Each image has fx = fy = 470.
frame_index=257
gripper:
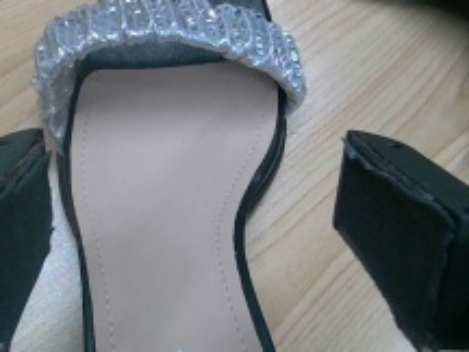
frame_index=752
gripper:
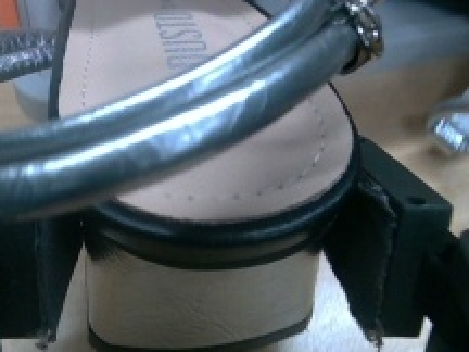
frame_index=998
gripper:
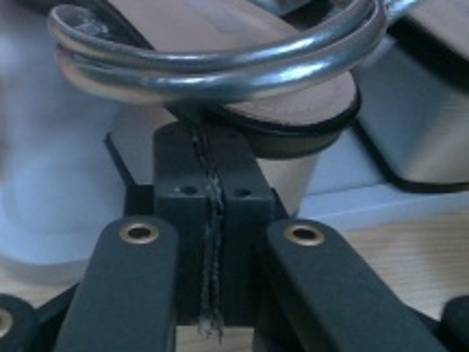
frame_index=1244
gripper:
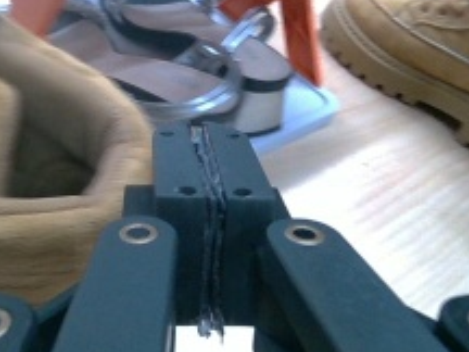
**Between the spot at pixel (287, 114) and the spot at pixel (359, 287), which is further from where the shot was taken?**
the spot at pixel (287, 114)

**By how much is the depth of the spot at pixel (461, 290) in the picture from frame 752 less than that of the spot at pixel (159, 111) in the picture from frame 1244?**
18.8 cm

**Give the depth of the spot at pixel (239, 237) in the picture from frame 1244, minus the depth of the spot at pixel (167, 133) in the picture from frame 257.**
-8.1 cm

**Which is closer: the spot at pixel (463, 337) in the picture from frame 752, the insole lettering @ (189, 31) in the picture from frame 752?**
the spot at pixel (463, 337) in the picture from frame 752

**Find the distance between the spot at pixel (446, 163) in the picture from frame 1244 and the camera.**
41.8 cm

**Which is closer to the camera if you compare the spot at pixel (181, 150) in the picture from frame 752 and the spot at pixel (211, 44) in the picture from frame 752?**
the spot at pixel (181, 150) in the picture from frame 752

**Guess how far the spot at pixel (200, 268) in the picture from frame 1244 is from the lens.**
8.9 cm

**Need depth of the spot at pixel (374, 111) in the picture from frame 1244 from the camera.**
44.7 cm

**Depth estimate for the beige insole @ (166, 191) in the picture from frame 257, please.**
15.4 cm

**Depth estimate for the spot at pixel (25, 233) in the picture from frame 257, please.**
8.1 cm

